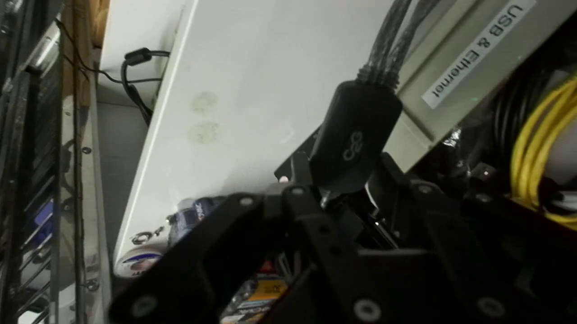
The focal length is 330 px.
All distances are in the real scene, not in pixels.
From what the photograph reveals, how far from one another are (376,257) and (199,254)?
50mm

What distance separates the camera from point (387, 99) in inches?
5.77

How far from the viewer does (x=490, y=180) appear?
240 mm

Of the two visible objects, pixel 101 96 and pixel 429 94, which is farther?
pixel 101 96

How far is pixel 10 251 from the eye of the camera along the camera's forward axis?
0.410 m

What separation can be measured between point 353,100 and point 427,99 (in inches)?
3.30

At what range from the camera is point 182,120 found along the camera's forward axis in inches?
8.85

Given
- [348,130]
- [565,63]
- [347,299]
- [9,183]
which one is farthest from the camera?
[9,183]

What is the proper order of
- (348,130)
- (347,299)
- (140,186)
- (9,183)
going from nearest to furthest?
(347,299)
(348,130)
(140,186)
(9,183)

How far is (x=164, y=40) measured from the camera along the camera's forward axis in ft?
1.677

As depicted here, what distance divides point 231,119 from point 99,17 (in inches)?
18.51

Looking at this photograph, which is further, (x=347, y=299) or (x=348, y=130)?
(x=348, y=130)

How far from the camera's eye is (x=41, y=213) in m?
0.392

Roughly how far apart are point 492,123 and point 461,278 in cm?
19.3

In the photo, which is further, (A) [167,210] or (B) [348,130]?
(A) [167,210]

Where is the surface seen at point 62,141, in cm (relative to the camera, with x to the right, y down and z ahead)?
(-28.5, -2.0, 40.9)

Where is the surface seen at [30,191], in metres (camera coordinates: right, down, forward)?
(-0.344, 0.044, 0.434)

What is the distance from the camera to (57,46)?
0.577 metres

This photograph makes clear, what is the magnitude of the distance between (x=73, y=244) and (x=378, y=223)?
0.306 meters

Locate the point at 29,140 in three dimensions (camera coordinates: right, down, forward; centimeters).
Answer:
(-40.0, -2.7, 50.3)

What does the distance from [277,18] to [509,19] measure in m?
0.128

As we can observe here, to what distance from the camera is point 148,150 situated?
0.234 meters

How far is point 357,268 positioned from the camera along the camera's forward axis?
8.0 centimetres
